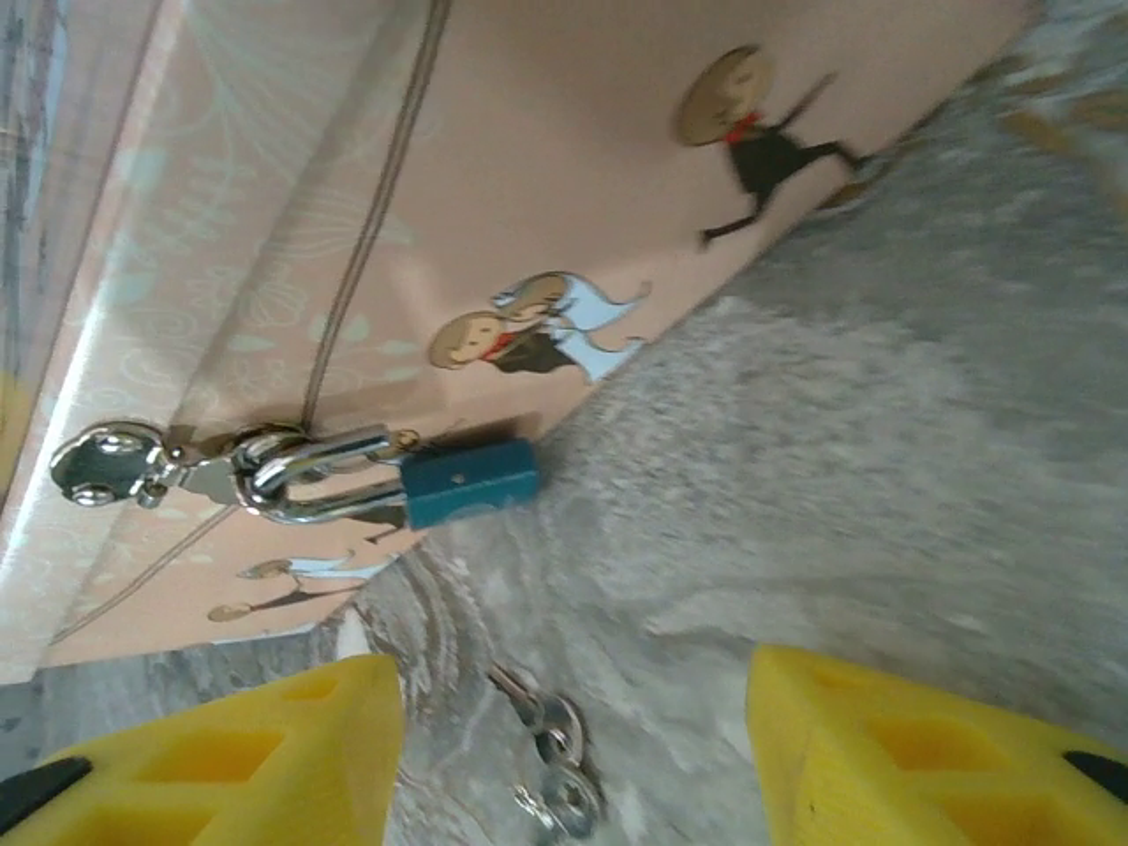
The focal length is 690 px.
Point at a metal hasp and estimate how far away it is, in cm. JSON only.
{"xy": [118, 459], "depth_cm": 9.5}
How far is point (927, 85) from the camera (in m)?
0.088
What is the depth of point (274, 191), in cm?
6.8
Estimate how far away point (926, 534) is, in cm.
8.9
